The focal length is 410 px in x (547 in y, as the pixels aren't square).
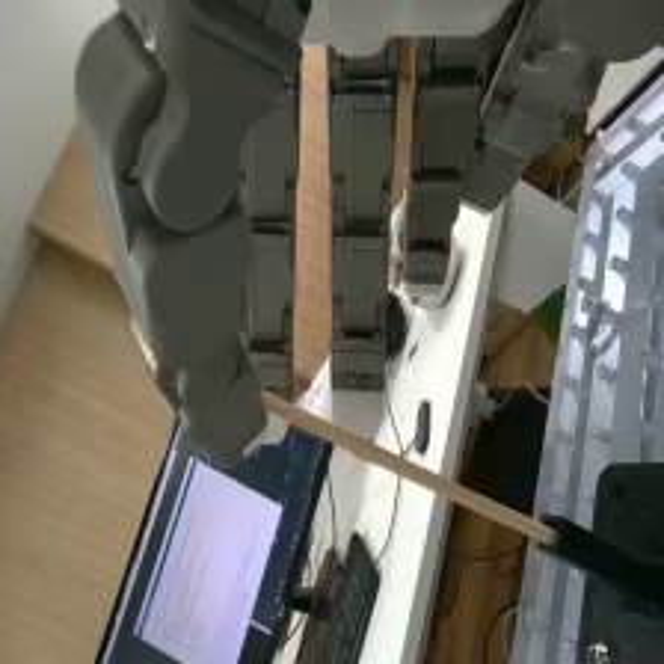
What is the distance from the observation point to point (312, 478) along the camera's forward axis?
832 millimetres

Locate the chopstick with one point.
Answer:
[407, 469]

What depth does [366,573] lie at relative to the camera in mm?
628

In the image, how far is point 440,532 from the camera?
50.4cm

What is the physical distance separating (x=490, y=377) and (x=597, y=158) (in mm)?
1770

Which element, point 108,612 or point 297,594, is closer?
point 297,594

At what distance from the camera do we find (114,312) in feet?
8.368

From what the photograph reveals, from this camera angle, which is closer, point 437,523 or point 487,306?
point 437,523

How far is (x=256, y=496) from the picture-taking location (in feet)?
2.723

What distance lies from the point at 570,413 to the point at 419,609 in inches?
13.06

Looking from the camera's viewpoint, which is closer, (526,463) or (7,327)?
(526,463)

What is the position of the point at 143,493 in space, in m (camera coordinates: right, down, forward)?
(-1.138, 0.728, 2.387)

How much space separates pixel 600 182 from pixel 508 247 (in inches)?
14.92

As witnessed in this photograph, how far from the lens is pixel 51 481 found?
2302 mm

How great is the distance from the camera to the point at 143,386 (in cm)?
250.9

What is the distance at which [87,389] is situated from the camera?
2.440 meters

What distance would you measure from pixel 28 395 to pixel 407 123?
9.526ft

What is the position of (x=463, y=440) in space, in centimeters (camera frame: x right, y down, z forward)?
(17.4, 11.3, 55.2)
